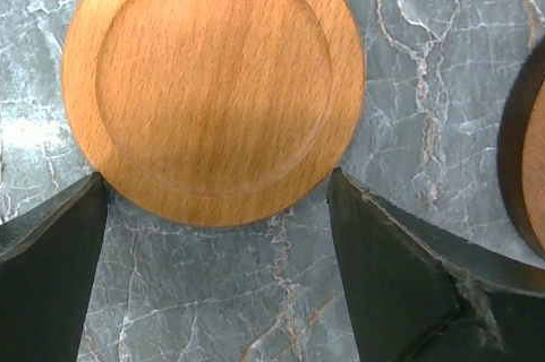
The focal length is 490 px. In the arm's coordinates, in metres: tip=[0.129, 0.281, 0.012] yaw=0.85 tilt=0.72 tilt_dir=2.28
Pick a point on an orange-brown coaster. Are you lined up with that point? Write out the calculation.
Orange-brown coaster: pixel (212, 67)
Going straight down, the gripper lands at: (216, 181)
Error right in the picture ≈ -0.001 m
Error up in the picture ≈ 0.035 m
Picture right, in the arm's axes = (cos(yaw), sin(yaw)) = (cos(0.85), sin(0.85)) = (0.660, 0.751)
Picture up, in the arm's axes = (-sin(yaw), cos(yaw)) = (-0.751, 0.660)
Move = error right * picture right + error up * picture up = -0.001 * (0.660, 0.751) + 0.035 * (-0.751, 0.660) = (-0.027, 0.022) m
New position = tip + move = (0.129, 0.281) + (-0.027, 0.022) = (0.102, 0.303) m
Length of the move = sqrt((-0.027)^2 + 0.022^2) = 0.035 m
Lined up (within 0.02 m)? 0.035 >= 0.02, so no
